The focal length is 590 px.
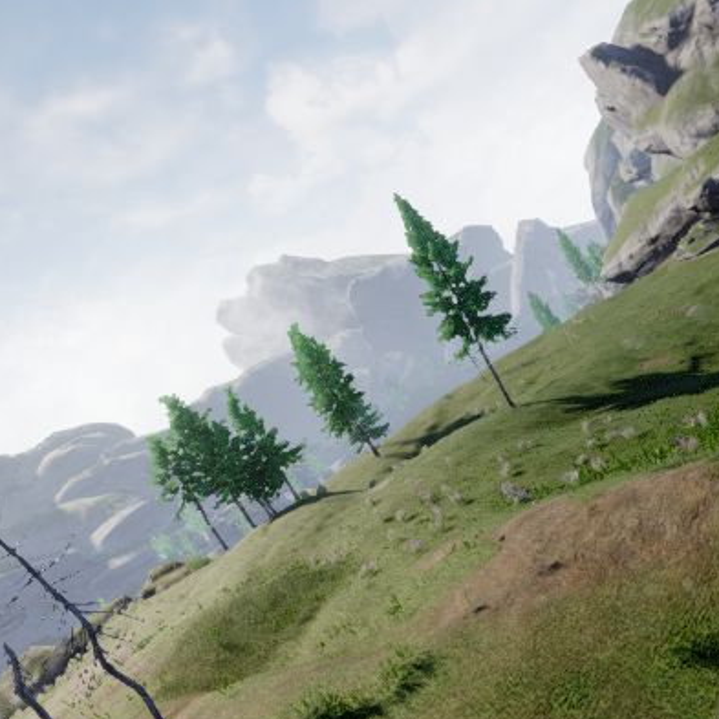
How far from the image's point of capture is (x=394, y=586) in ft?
65.0

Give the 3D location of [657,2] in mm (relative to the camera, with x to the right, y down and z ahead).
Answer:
(38075, -45446, 68376)

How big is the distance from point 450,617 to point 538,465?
36.4 feet

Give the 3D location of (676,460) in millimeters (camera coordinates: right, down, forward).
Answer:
(8696, 2757, 15133)

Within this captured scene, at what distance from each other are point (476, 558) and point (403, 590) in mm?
3318

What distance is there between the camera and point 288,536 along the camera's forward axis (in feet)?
117

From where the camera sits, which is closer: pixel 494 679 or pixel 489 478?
pixel 494 679

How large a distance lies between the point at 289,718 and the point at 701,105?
237 feet

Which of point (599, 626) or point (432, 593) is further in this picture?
point (432, 593)

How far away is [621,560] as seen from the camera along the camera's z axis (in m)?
12.3

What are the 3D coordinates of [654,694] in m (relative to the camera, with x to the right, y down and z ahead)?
(4.93, 5.56, 9.40)

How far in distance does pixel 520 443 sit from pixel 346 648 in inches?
539

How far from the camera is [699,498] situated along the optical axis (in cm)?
1196

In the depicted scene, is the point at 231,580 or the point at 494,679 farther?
the point at 231,580

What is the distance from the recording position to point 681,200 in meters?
52.1

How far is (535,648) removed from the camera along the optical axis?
37.9ft

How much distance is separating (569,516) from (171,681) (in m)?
14.3

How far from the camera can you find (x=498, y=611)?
13314mm

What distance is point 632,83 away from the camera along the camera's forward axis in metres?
69.9

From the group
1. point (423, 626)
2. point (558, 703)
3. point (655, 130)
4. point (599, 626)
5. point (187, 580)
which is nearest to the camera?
point (558, 703)

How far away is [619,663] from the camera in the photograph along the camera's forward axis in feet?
33.6

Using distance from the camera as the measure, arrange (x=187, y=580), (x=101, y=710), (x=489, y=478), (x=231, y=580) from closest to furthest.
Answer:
(x=101, y=710) → (x=489, y=478) → (x=231, y=580) → (x=187, y=580)

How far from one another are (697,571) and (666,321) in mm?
30956
